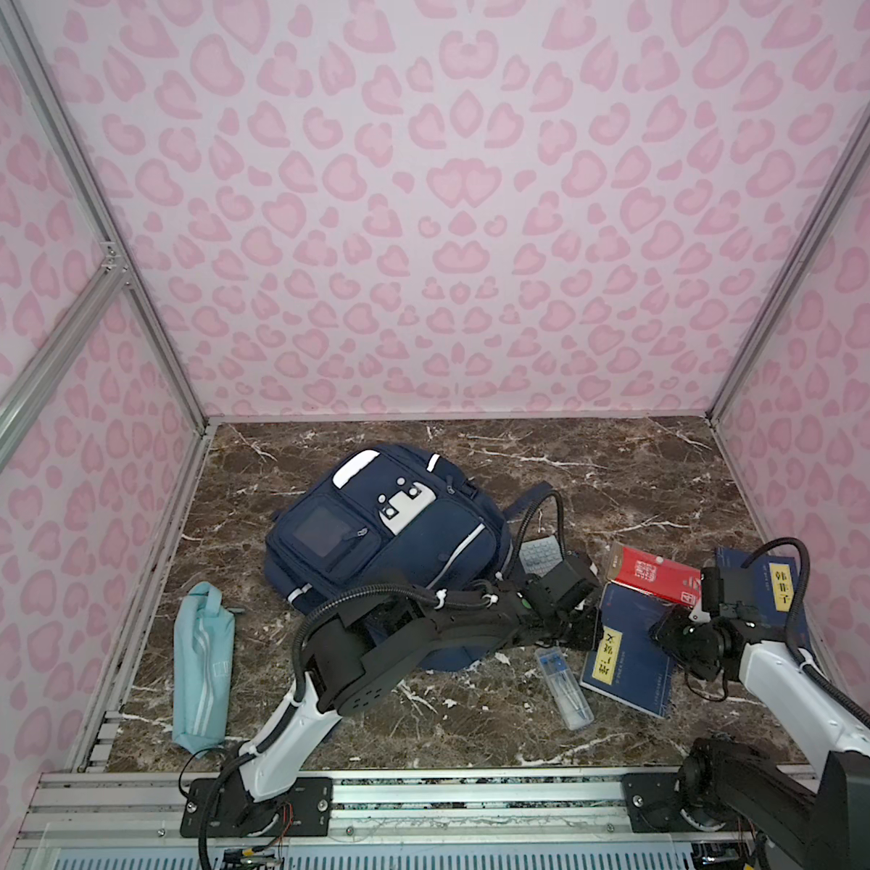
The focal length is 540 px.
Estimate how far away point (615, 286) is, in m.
1.02
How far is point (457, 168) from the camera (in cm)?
87.4
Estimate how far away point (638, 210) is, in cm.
92.0
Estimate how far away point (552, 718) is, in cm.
82.7
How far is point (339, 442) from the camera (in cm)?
118.7
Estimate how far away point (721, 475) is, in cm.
112.1
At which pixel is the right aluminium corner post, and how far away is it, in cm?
(818, 227), 90.5 cm
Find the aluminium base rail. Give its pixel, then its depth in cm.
(133, 821), 73.8 cm
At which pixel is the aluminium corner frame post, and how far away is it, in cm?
(122, 259), 93.2 cm
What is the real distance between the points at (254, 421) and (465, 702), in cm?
76.7
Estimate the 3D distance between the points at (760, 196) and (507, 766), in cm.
99.1
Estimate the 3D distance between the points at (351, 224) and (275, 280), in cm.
18.2
